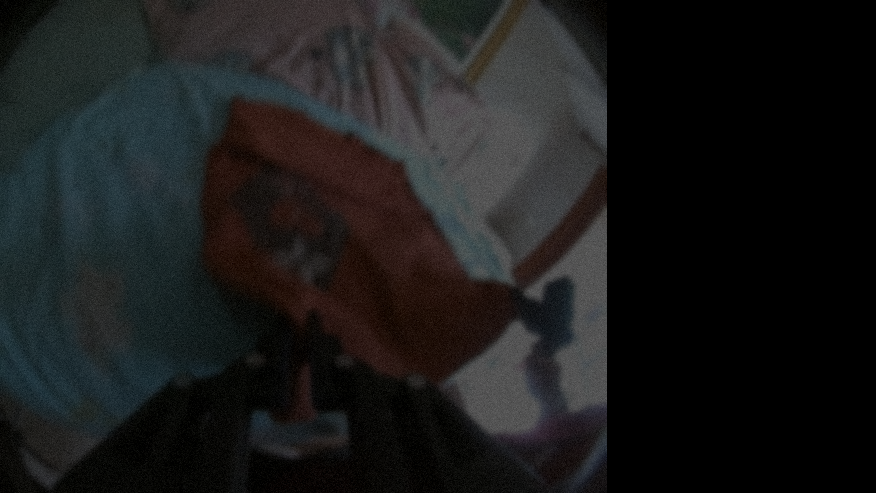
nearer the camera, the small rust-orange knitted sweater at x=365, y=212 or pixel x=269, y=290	Pixel x=269, y=290
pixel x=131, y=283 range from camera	13.1 centimetres
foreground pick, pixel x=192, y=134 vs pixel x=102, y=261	Pixel x=102, y=261
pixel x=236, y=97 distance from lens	38.6 centimetres
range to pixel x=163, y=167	21.5 centimetres
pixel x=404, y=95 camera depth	58.4 centimetres
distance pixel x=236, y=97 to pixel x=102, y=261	41.7 centimetres
